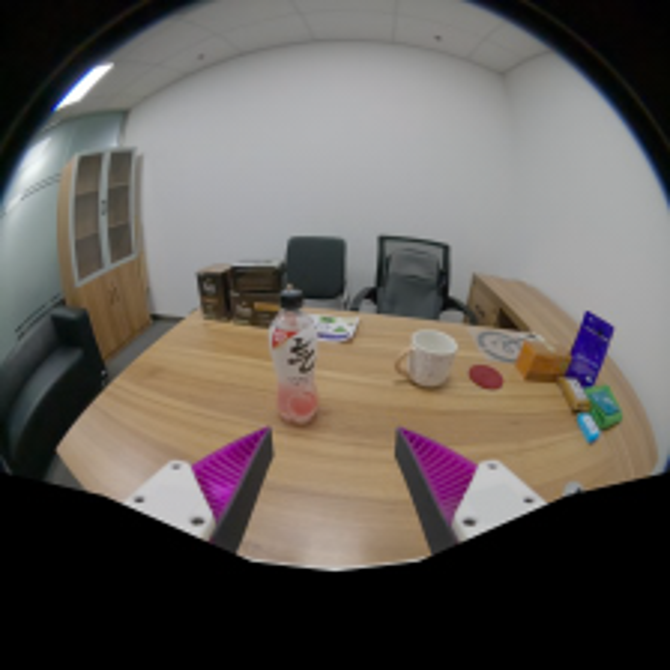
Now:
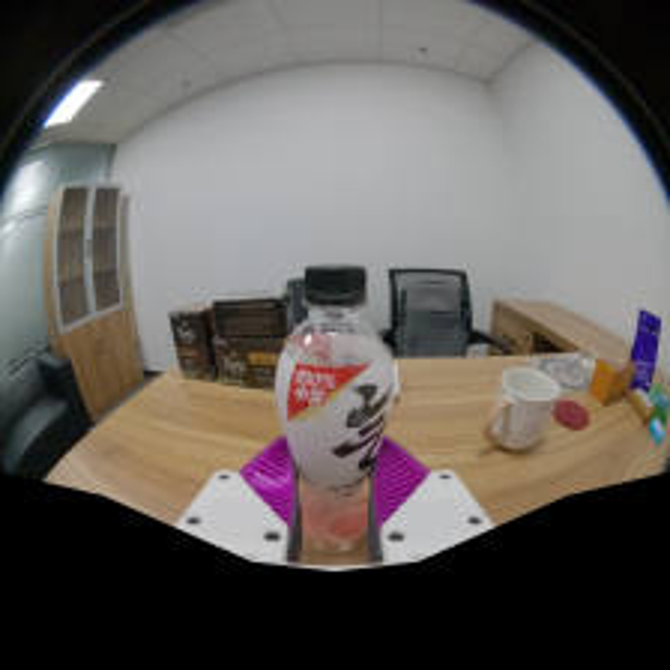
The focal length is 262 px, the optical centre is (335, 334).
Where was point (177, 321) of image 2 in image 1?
[203, 278]
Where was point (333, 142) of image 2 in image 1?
[341, 115]
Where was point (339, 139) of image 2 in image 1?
[347, 112]
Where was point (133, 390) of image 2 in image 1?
[142, 332]
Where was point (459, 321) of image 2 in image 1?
[435, 288]
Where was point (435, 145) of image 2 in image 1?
[438, 125]
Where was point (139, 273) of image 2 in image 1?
[151, 226]
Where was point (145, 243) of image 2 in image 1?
[158, 199]
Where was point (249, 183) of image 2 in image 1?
[260, 148]
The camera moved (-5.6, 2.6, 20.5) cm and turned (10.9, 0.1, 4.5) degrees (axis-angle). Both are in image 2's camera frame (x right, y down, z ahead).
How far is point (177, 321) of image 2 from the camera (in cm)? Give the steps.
In image 1: (203, 278)
Lens distortion: too large to triangulate
Depth by eye: about 45.7 cm
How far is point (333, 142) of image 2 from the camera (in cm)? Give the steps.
In image 1: (341, 115)
Lens distortion: too large to triangulate
Depth by eye: about 134.7 cm
